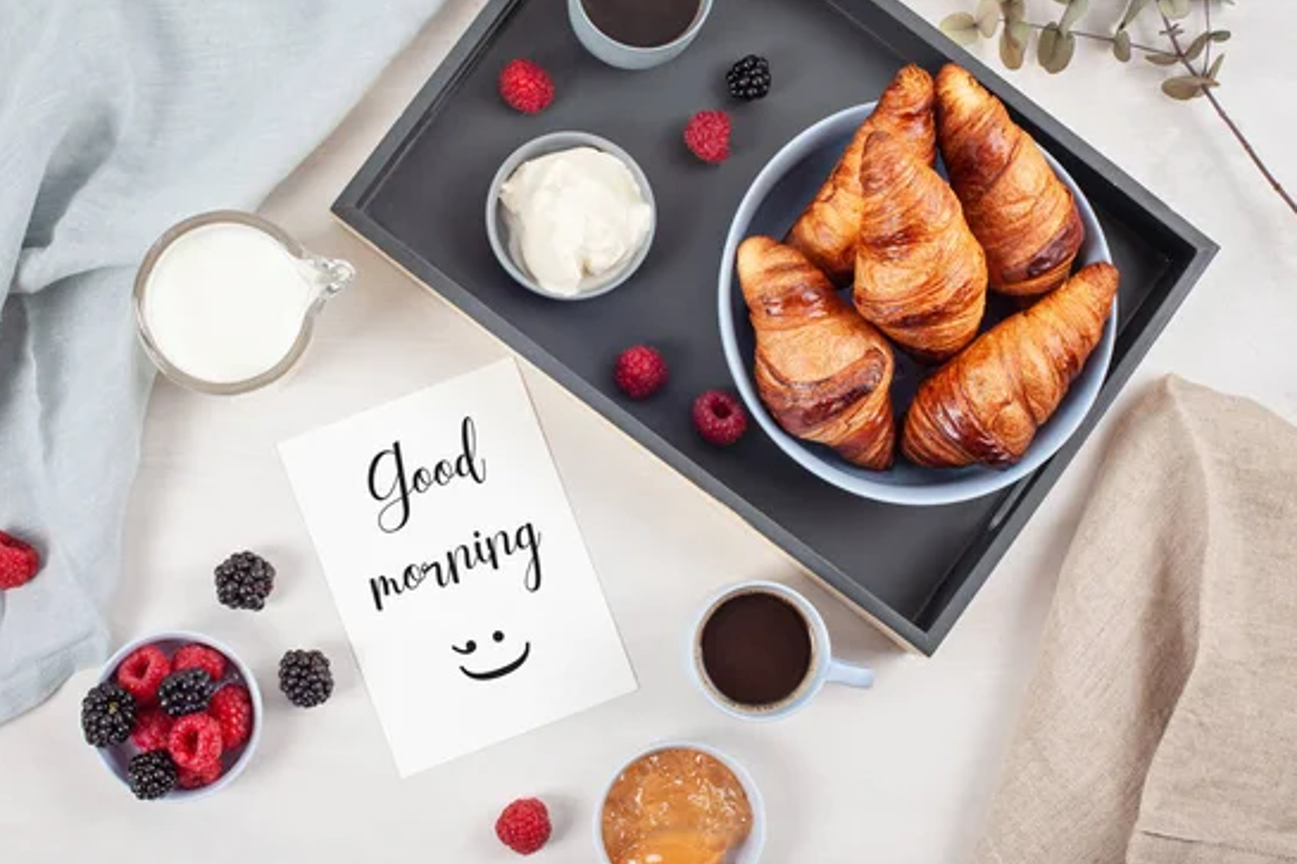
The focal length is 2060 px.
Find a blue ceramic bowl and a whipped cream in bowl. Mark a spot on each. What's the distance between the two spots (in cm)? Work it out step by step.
Blue ceramic bowl: pixel (817, 458), depth ≈ 98.5 cm
Whipped cream in bowl: pixel (569, 215), depth ≈ 98.1 cm
Offset in the image plane ≈ 16.5 cm
Depth offset = 98.5 − 98.1 = 0.4 cm
Total distance = √(offset in the image plane² + depth offset²) = √(16.5² + 0.4²) = 16.5 cm
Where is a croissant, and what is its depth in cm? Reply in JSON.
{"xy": [817, 355], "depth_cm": 94.9}
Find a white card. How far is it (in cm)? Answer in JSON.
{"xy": [458, 565], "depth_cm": 104.6}
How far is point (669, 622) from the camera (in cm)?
104.9
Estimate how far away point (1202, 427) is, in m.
1.022
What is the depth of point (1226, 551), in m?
1.005
